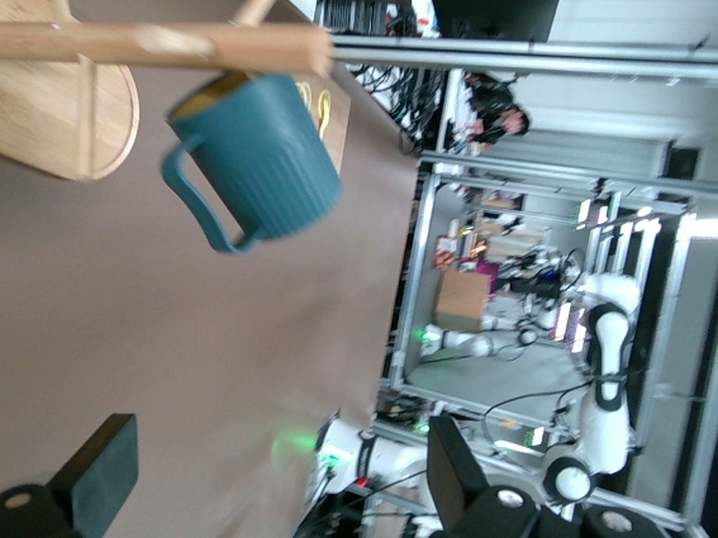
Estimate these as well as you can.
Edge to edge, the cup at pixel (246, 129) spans 9.3 centimetres.
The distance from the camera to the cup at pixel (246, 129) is 27.3 centimetres.
